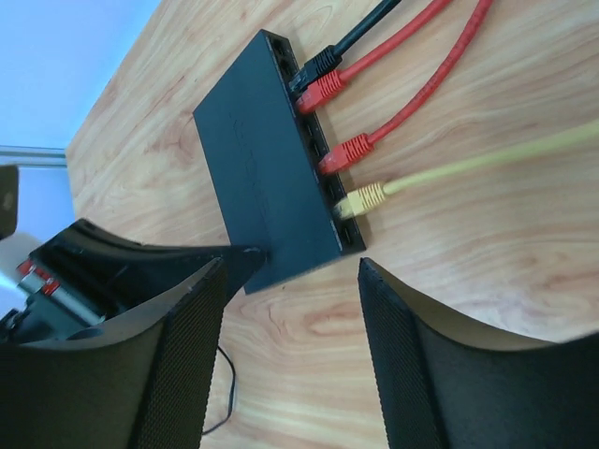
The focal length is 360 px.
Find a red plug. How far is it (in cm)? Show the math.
Position in the image: (352, 150)
Edges: (319, 169), (369, 141)
Size in pixels = √((369 - 319)² + (169 - 141)²) = 57 px
Real size ≈ 3.5 cm
Distance = focal length × real size / size in pixels = 360 × 3.5 / 57 = 22.1 cm
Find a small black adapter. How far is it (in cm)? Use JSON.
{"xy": [265, 149], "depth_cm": 24.4}
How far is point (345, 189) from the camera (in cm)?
23.1
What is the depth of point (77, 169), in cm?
64.0
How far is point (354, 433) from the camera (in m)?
0.242
